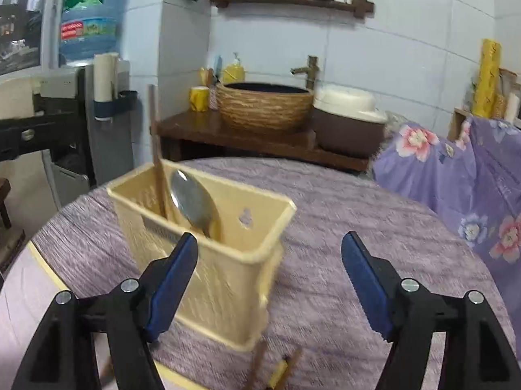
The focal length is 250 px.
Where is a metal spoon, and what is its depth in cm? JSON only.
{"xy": [188, 195], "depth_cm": 19.7}
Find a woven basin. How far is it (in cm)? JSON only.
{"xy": [258, 107], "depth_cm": 78.1}
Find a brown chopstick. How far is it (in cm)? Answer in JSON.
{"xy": [260, 348], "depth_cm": 20.5}
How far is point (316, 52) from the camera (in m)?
1.05
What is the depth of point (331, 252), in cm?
35.1
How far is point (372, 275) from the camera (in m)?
0.08
